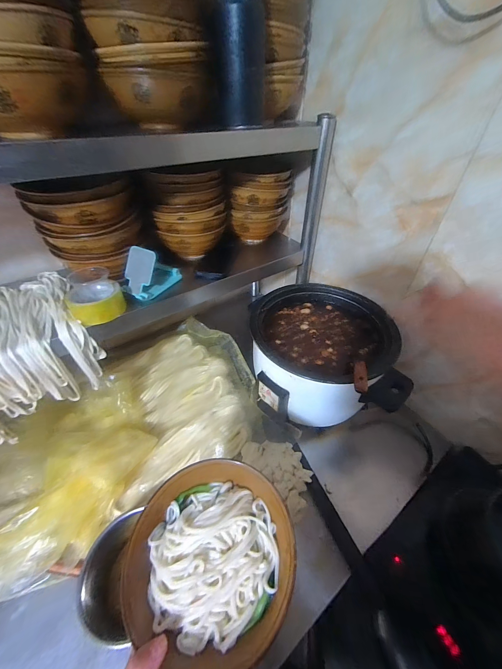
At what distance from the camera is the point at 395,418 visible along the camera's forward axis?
655 millimetres

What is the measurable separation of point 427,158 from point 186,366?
0.717 m

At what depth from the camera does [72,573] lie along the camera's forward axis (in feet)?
1.435

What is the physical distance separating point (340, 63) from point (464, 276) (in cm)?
48.4

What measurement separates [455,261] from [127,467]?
72.2 centimetres

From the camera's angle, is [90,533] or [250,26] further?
[90,533]

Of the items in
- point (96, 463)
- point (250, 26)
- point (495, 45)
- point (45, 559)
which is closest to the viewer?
point (495, 45)

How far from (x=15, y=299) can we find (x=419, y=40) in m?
0.825

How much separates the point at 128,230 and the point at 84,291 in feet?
0.472

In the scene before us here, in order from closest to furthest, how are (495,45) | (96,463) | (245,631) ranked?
1. (245,631)
2. (495,45)
3. (96,463)

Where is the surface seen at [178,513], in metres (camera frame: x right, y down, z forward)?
(-0.091, 0.228, 0.346)

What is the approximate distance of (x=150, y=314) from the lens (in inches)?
32.84

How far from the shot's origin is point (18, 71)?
30.0 centimetres

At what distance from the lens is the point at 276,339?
23.53 inches

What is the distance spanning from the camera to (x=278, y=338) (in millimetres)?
600

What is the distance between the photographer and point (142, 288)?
0.520m

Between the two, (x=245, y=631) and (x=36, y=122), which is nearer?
(x=245, y=631)

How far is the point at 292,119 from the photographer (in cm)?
59.5

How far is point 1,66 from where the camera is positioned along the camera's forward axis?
0.291m

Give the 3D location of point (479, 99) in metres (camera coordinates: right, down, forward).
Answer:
(0.327, -0.337, 0.349)

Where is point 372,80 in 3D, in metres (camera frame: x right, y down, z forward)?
(0.219, -0.456, 0.442)

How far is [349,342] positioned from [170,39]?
0.608m

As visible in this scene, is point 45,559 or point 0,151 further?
point 45,559
